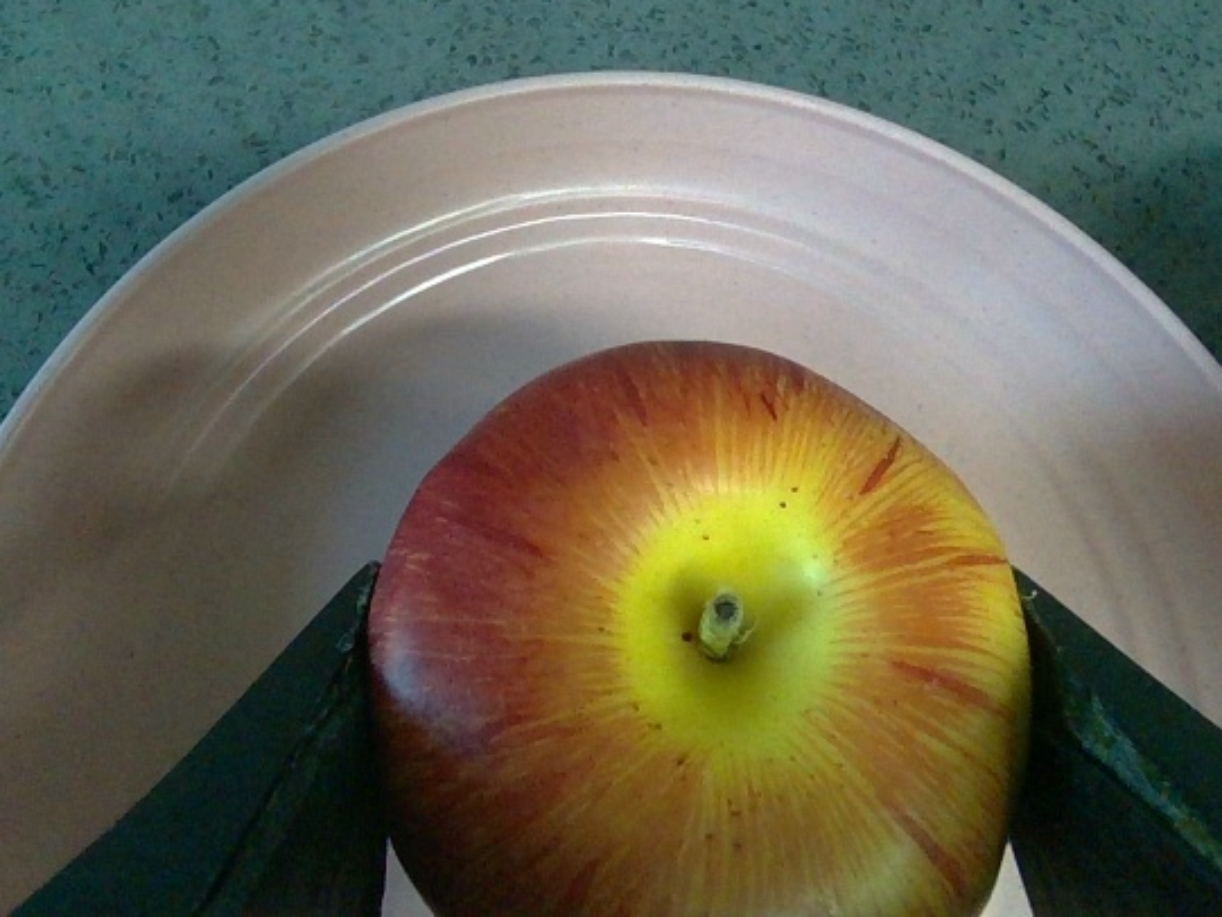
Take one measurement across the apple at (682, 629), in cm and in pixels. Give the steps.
True span ≈ 6.1 cm
Endpoints: (369, 629), (1024, 629)
Span in pixels = 1024 - 369 = 655 px
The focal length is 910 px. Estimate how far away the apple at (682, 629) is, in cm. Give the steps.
Depth = focal length * true span / span in pixels = 910 * 6.1 / 655 = 8.5 cm
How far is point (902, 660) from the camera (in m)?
0.078
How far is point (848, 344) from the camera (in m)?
0.160
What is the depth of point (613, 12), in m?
0.203
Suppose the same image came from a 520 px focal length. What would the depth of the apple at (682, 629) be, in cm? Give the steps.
Depth = focal length * true span / span in pixels = 520 * 6.1 / 655 = 4.8 cm
